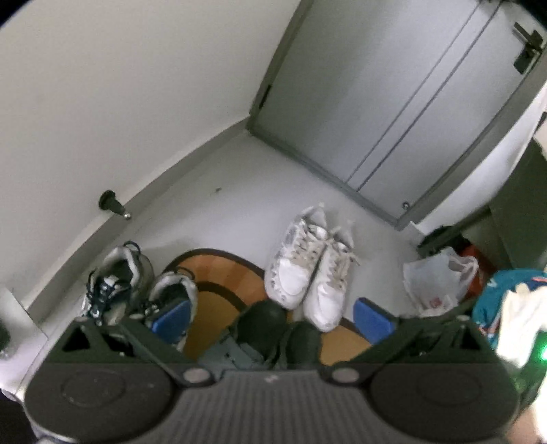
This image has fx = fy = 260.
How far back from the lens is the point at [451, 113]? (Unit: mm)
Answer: about 575 millimetres
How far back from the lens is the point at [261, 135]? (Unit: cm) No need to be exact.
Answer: about 91 centimetres
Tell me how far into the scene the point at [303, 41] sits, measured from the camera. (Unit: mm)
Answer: about 630 millimetres
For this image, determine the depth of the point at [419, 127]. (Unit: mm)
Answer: about 662 millimetres
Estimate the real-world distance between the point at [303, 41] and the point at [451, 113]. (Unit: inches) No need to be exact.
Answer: about 21 inches
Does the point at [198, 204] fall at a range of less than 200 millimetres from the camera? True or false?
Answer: false
